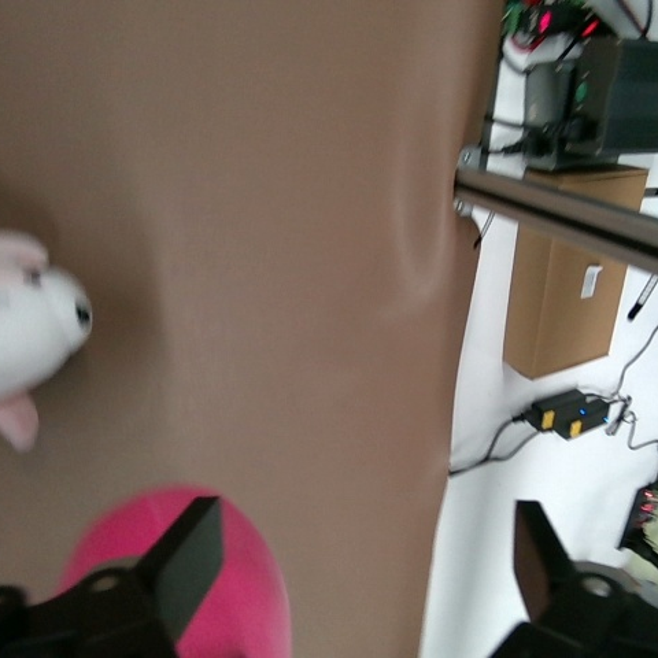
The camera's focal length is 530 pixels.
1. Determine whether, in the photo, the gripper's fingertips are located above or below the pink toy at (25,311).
below
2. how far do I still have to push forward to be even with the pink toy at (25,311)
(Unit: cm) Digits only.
18.1
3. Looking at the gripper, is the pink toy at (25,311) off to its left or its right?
left
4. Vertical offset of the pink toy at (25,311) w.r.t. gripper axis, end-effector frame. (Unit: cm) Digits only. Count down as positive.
-6.1
